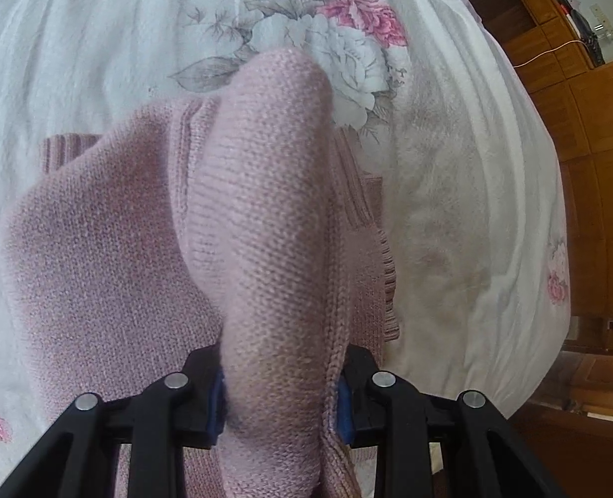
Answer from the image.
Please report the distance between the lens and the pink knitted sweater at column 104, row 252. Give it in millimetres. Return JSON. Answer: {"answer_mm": 113}
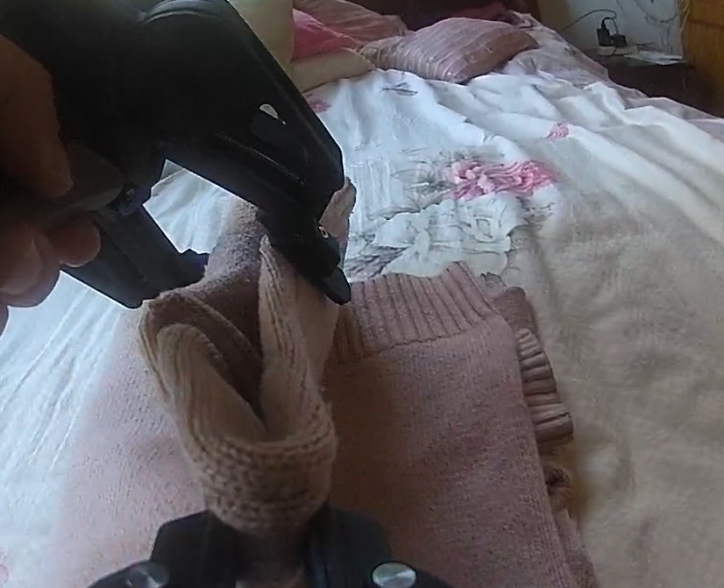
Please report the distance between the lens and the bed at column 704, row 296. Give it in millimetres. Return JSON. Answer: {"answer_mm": 316}
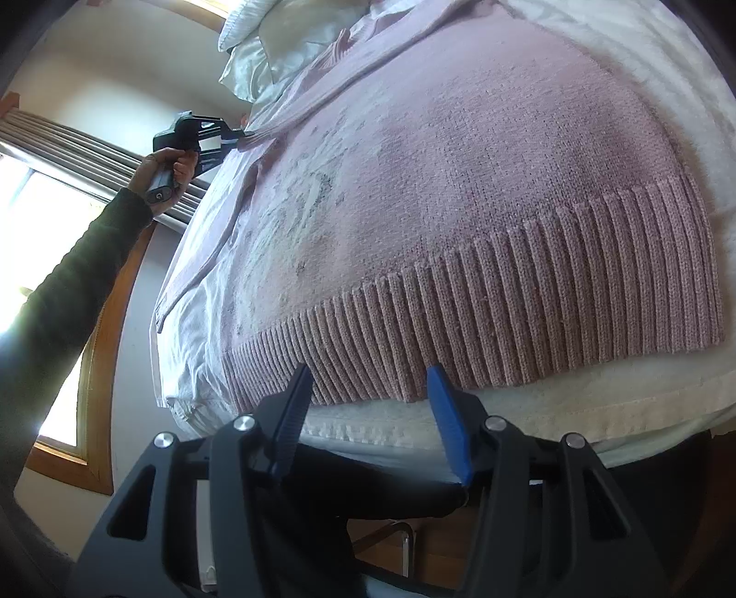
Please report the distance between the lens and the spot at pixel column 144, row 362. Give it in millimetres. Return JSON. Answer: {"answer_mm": 1015}
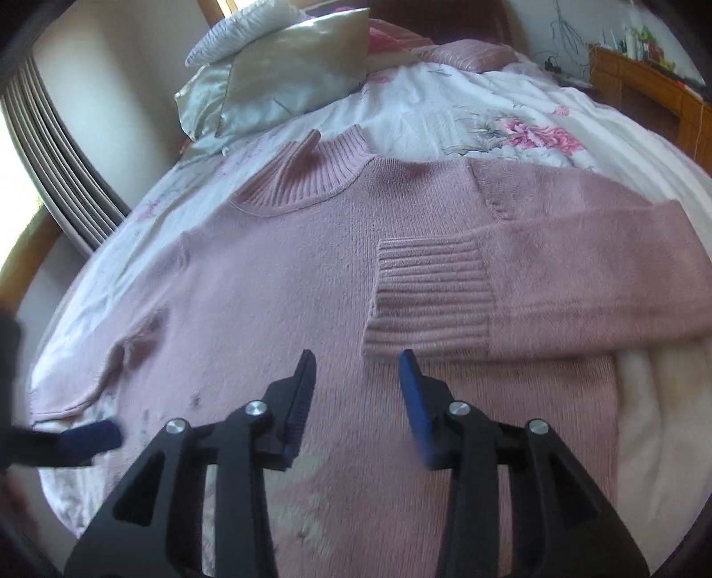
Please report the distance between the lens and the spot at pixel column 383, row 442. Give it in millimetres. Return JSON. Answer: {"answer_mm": 135}
